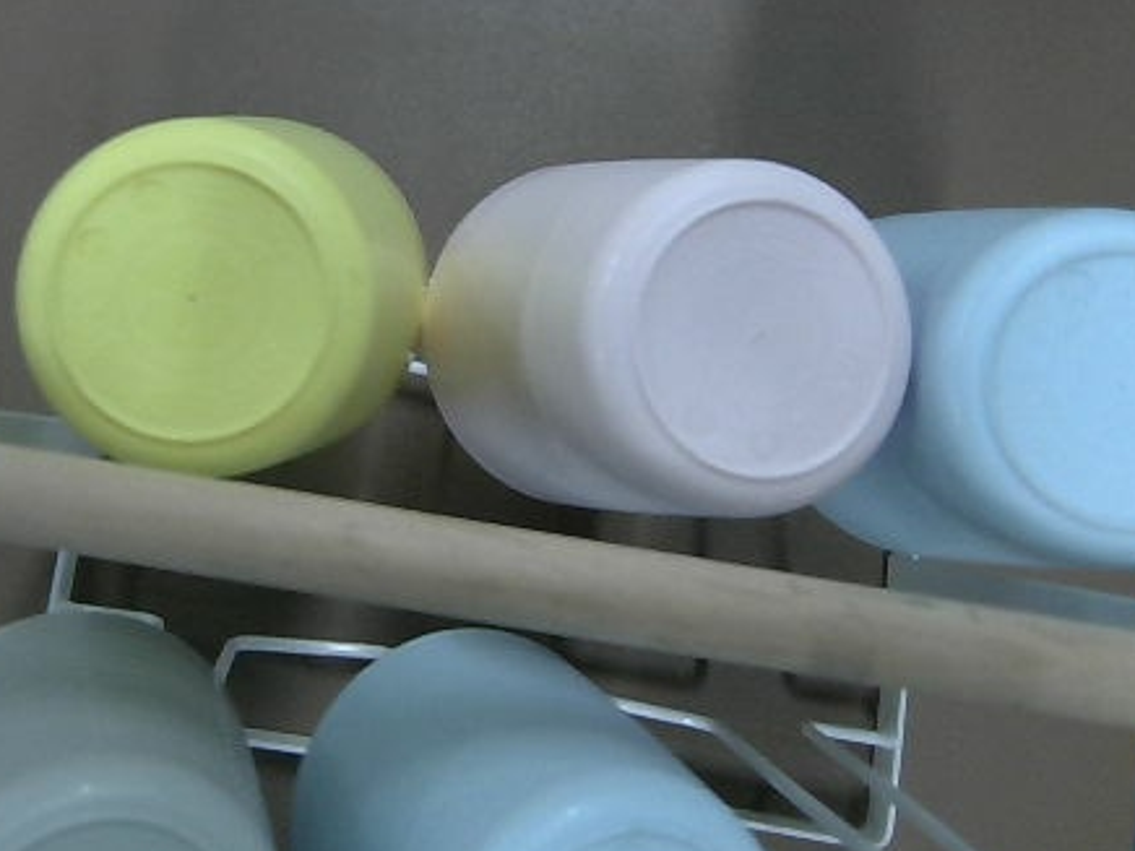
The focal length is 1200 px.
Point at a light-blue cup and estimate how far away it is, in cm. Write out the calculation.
Pixel: (1073, 430)
Endpoints: (1036, 212), (1036, 563)
Apparent size = 563 - 212 = 351 px
Real size ~ 5.7 cm
Depth = focal length * real size / apparent size = 1200 * 5.7 / 351 = 19.5 cm
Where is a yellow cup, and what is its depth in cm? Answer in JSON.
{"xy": [222, 274], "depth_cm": 18.9}
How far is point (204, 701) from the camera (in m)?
0.217
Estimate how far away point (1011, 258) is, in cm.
19.3
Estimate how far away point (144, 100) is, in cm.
35.7
